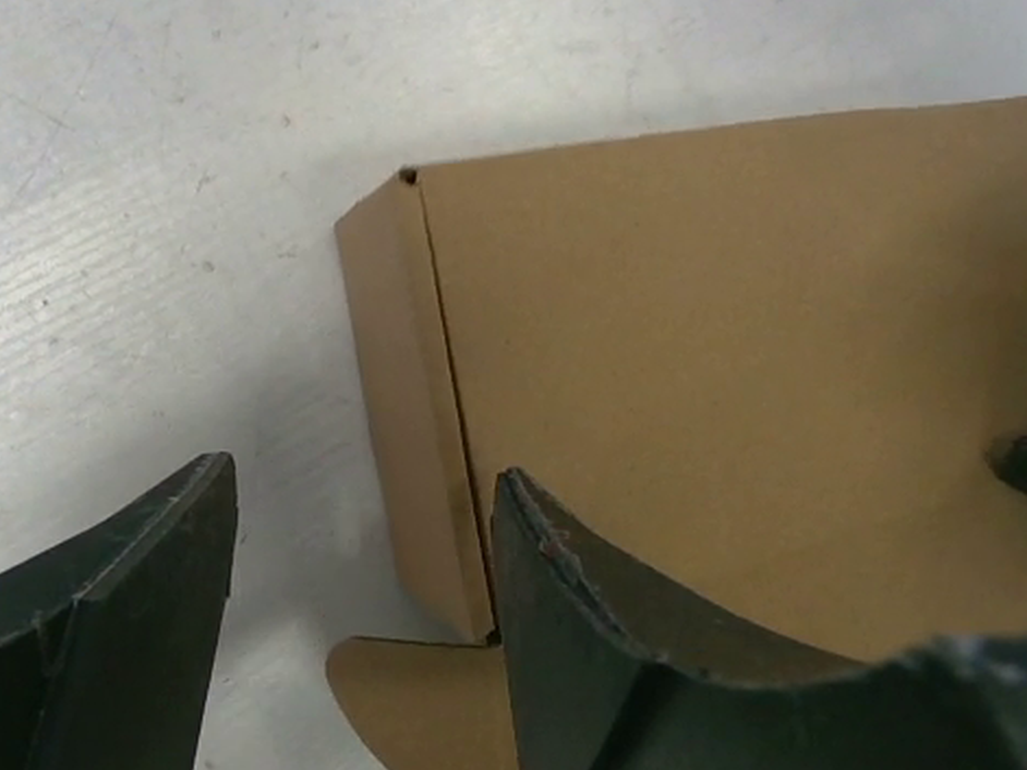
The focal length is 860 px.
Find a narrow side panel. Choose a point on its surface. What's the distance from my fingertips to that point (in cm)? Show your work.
Where the fingertips would meet: at (361, 481), depth: about 14.9 cm
Narrow side panel: at (406, 417), depth: about 18.6 cm
Forward = object depth - fingertip depth = 18.6 - 14.9 = 3.7 cm
Right of the fingertips: about 0.9 cm
Down from the fingertips: about -1.0 cm
Straight-line distance = sqrt(forward^2 + right^2 + down^2) = sqrt(3.7^2 + 0.9^2 + (-1.0)^2) = 3.9 cm
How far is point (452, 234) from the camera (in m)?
0.169
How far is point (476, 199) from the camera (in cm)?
17.0
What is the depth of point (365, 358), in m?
0.205
